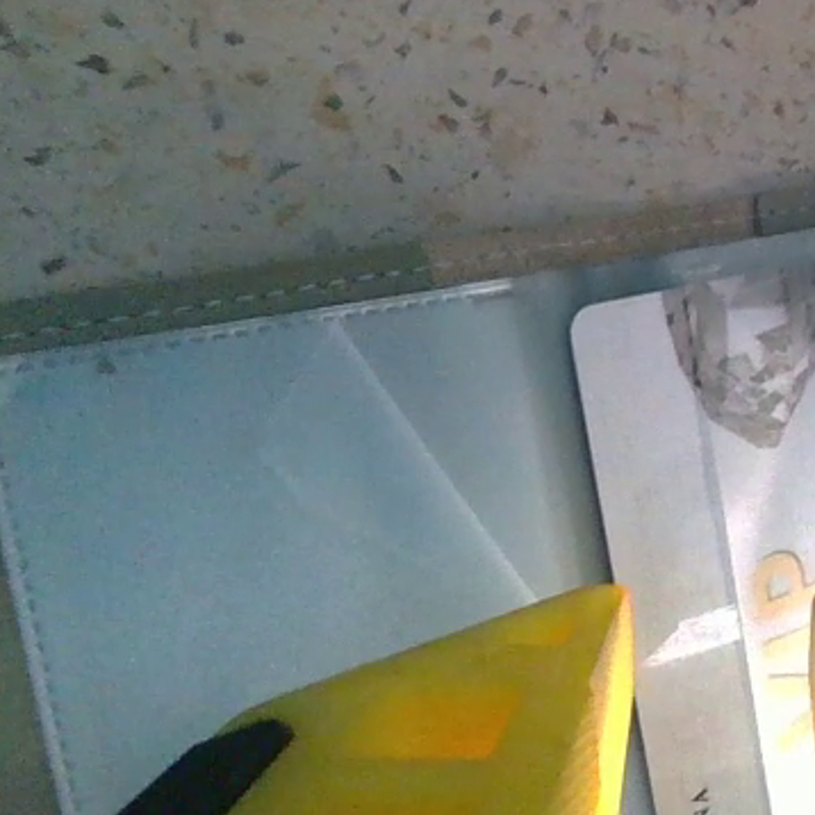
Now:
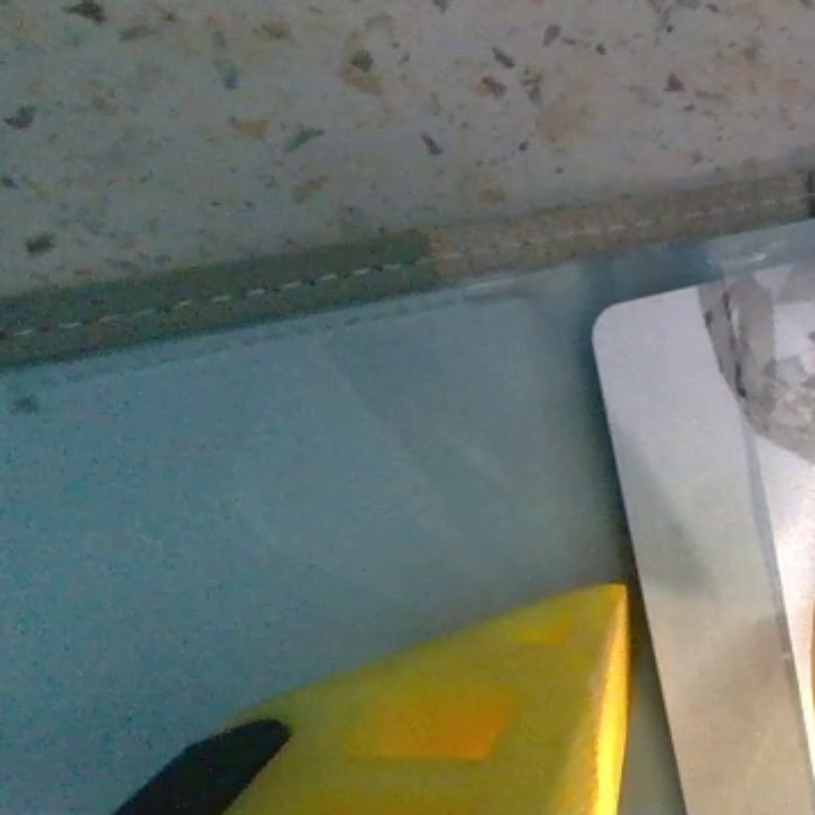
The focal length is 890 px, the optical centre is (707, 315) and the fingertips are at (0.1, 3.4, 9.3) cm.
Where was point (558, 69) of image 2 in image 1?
[506, 107]
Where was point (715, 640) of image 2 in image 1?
[676, 615]
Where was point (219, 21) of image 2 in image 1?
[208, 71]
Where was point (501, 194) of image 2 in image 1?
[457, 216]
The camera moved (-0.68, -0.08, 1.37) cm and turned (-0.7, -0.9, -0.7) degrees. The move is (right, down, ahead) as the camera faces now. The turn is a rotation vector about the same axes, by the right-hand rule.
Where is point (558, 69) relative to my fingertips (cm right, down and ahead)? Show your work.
Match in image 1: (506, 107)
Lens distortion: small
With the camera's turn undone = (506, 107) rotated by (0.7, 0.9, 0.7) degrees = (523, 94)
Disparity in x = 523 - 558 = -35 px
Pixels from centre = 523 - 707 = -184 px
Depth = (focal length · move right - pixels from centre · move ahead) / disparity = (890 · (-0.68) - (-184) · 1.37) / (-35) = (-605.2 - (-252.08)) / (-35) = -353.12 / (-35) = 10.1 cm
Right of the camera = (x - centre x) · depth / focal length = (558 - 707) · 10.1 / 890 = -1.7 cm
Down from the camera = (y - centre y) · depth / focal length = (69 - 315) · 10.1 / 890 = -2.8 cm
From the fingertips = (right, down, depth) - fingertips = (-1.7, -2.8, 10.1) - (0.1, 3.4, 9.3) = (-1.8, -6.2, 0.8) cm
Between the fingers? no
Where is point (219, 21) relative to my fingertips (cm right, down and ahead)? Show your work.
Match in image 1: (208, 71)
Lens distortion: small
With the camera's turn undone = (208, 71) rotated by (0.7, 0.9, 0.7) degrees = (228, 55)
Disparity in y = 55 - 21 = 34 px
Pixels from centre = 55 - 315 = -260 px
Depth = (focal length · move down - pixels from centre · move ahead) / disparity = (890 · (-0.08) - (-260) · 1.37) / 34 = (-71.2 - (-356.2)) / 34 = 285 / 34 = 8.4 cm
Right of the camera = (x - centre x) · depth / focal length = (219 - 707) · 8.4 / 890 = -4.6 cm
Down from the camera = (y - centre y) · depth / focal length = (21 - 315) · 8.4 / 890 = -2.8 cm
From the fingertips = (right, down, depth) - fingertips = (-4.6, -2.8, 8.4) - (0.1, 3.4, 9.3) = (-4.7, -6.2, -0.9) cm
Between the fingers? no
